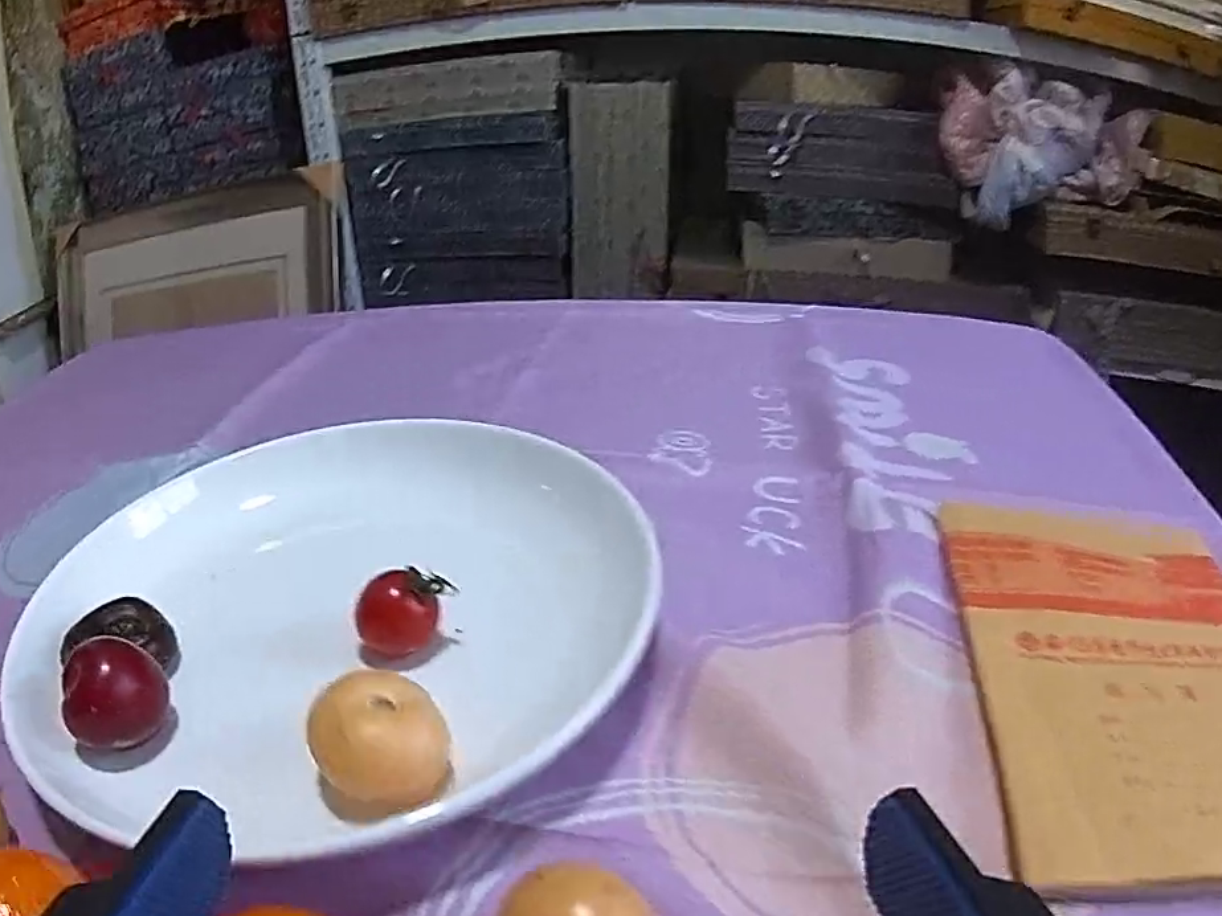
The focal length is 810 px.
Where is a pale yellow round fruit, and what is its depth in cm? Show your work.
Position in the image: (376, 731)
Endpoints: (319, 771), (438, 711)
Apparent size = sqrt((438 - 319)^2 + (771 - 711)^2) = 133 px
Real size ≈ 4.0 cm
Distance = focal length * real size / apparent size = 810 * 4.0 / 133 = 24.4 cm
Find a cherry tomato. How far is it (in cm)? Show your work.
Position in the image: (399, 605)
Endpoints: (360, 596), (437, 628)
Apparent size = sqrt((437 - 360)^2 + (628 - 596)^2) = 83 px
Real size ≈ 3.0 cm
Distance = focal length * real size / apparent size = 810 * 3.0 / 83 = 29.3 cm
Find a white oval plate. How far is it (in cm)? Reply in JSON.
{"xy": [260, 546], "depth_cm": 36.9}
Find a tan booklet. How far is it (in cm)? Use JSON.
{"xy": [1156, 748], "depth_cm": 22.0}
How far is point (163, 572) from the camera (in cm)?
34.7
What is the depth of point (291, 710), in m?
0.279
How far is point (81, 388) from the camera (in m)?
0.638
